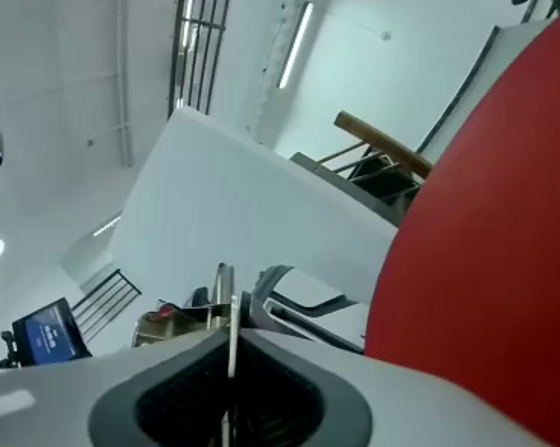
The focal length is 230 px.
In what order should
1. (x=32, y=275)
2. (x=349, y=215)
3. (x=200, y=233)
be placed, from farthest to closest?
(x=32, y=275), (x=200, y=233), (x=349, y=215)

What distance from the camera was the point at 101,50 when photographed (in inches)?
122.38

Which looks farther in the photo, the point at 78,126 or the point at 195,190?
the point at 78,126

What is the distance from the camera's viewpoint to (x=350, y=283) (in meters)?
1.30

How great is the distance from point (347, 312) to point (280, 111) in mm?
3774

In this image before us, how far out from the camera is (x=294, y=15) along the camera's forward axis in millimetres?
2595

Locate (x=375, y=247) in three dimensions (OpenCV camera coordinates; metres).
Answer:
(0.488, 0.121, 1.159)

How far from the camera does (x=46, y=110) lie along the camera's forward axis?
9.098 feet

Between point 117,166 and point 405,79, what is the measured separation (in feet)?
23.14

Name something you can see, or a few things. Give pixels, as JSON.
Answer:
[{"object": "thin metal strip", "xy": [233, 339]}, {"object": "red table", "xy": [559, 231]}]

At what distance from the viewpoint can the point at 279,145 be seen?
4291mm

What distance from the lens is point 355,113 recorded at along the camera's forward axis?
11.171 feet

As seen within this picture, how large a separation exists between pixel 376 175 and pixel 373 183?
0.325 ft

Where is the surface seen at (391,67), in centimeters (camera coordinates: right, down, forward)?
(166.6, -217.7, 279.8)

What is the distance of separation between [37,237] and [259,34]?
6.35 m

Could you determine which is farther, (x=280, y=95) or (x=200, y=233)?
(x=280, y=95)

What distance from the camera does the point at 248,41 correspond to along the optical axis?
2.30 m

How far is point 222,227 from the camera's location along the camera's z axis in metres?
1.58
